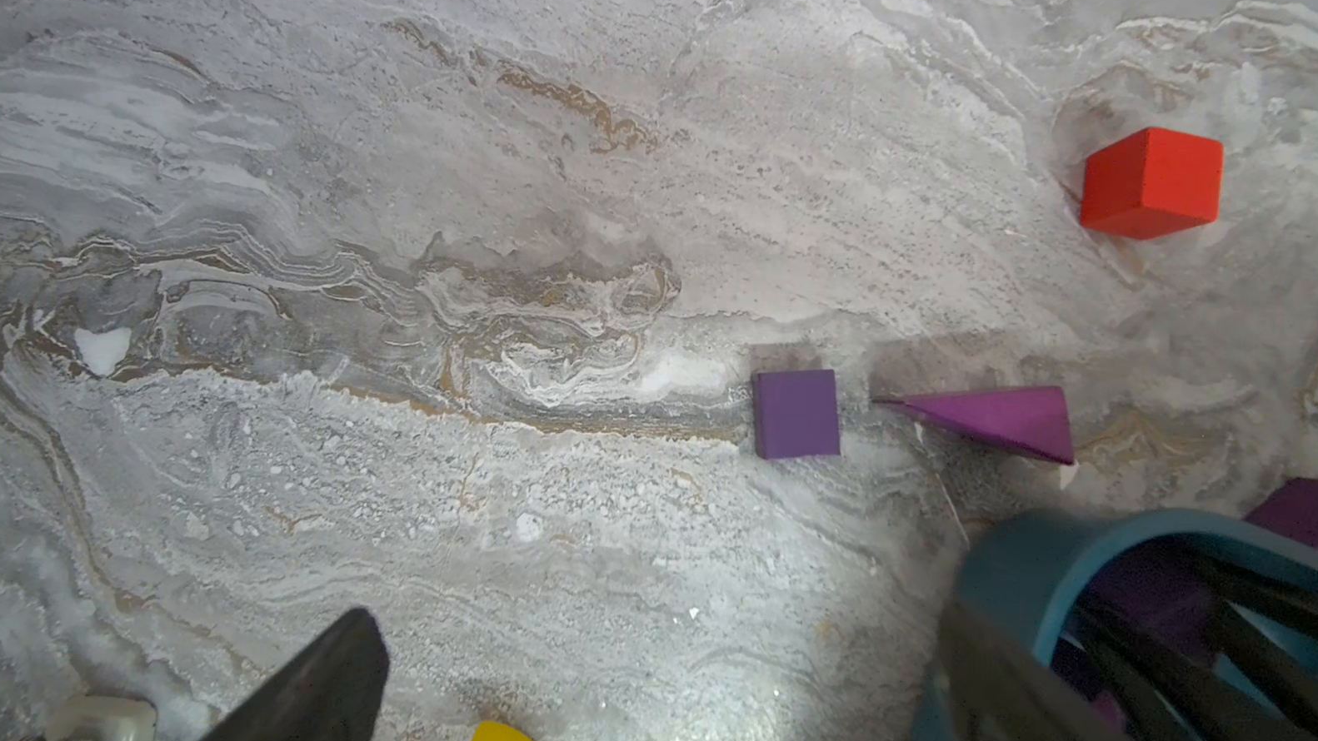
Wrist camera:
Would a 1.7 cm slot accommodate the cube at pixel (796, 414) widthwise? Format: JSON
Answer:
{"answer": false}
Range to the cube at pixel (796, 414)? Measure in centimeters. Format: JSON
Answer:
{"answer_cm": 20.6}
